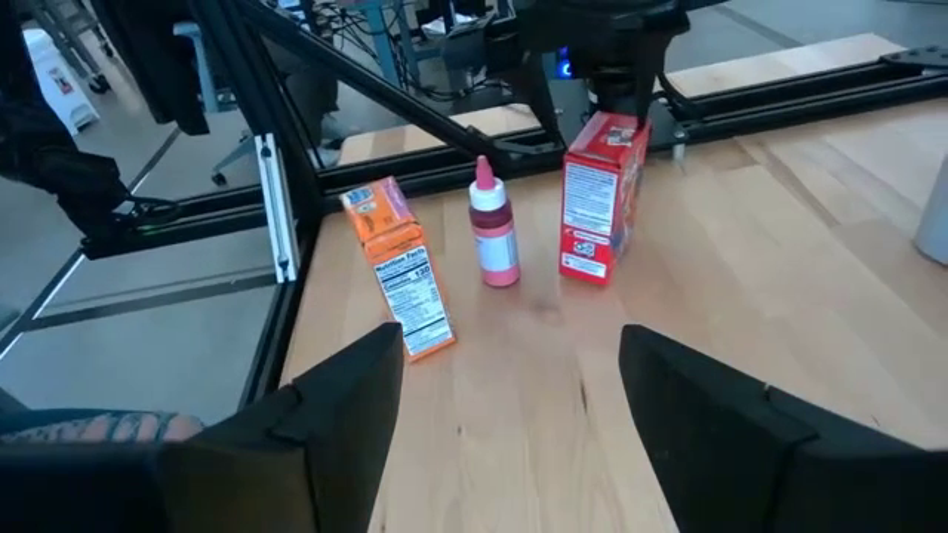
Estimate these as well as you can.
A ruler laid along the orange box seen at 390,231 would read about 5.4 in.
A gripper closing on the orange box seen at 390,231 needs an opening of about 1.5 in.
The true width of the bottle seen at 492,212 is 1.3 in.
